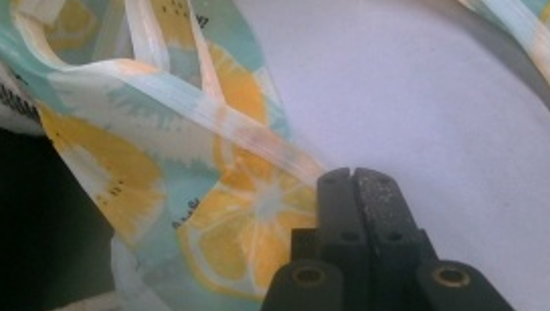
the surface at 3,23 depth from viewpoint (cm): 9
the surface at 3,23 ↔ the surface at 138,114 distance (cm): 3
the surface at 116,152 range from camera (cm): 9
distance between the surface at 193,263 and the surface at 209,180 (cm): 2
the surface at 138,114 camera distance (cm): 9
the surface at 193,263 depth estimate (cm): 9
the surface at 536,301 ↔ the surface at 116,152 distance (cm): 10
